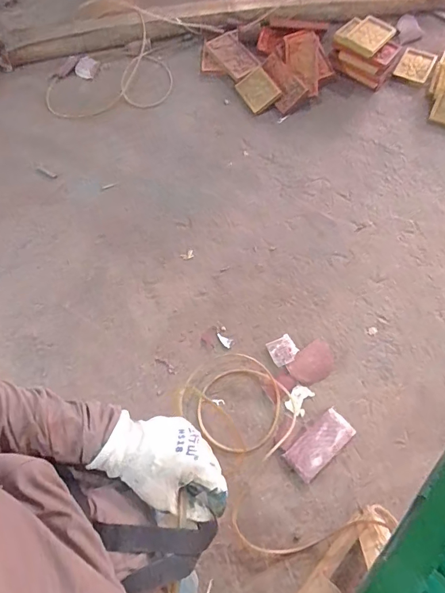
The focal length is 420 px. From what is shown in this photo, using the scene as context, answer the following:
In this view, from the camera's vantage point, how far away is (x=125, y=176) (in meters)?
1.649

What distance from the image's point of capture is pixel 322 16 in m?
1.840

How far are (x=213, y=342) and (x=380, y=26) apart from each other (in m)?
1.422

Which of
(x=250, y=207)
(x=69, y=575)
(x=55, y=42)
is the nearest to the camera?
(x=69, y=575)

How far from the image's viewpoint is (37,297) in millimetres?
1433

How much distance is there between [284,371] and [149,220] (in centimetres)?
74.7

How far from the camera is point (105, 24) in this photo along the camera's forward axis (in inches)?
68.98

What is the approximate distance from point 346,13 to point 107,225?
1.424 metres

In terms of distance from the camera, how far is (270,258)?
4.885ft

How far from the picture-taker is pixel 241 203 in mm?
1562

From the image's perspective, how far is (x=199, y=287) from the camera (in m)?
1.451

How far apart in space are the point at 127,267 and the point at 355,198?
2.896 feet

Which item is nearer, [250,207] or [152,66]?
[250,207]

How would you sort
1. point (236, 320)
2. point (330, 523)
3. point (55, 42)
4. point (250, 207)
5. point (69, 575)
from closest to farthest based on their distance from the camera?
1. point (69, 575)
2. point (330, 523)
3. point (236, 320)
4. point (250, 207)
5. point (55, 42)

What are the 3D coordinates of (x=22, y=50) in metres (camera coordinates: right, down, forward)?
(-0.853, -1.049, 1.775)

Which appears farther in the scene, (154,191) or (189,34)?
(189,34)

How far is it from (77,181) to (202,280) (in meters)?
0.646

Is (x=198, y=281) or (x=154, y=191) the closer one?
(x=198, y=281)

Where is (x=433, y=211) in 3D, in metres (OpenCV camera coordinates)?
(0.759, -0.308, 1.498)

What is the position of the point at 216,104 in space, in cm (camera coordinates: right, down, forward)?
(-2.5, -80.2, 174.0)

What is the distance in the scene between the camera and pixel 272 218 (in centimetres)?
153.0

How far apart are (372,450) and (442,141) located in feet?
3.922

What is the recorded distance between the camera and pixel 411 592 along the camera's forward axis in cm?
53.2
